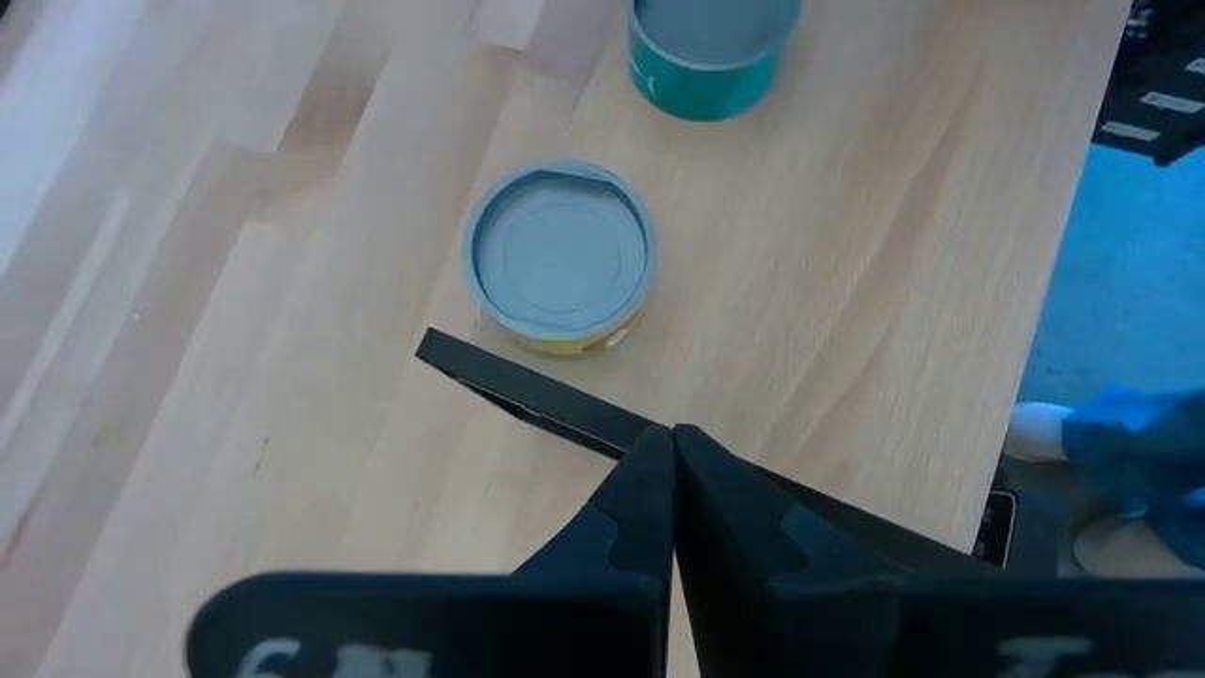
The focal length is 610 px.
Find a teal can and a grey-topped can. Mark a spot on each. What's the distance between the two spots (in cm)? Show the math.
Teal can: at (708, 44), depth ~ 23.3 cm
Grey-topped can: at (558, 238), depth ~ 21.2 cm
Offset across the image ~ 9.6 cm
Depth offset = 23.3 - 21.2 = 2.1 cm
Distance = sqrt(offset across the image**2 + depth offset**2) = sqrt(9.6**2 + 2.1**2) = 9.8 cm
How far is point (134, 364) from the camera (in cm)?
38.5
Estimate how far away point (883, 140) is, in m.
0.252
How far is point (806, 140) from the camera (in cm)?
25.2
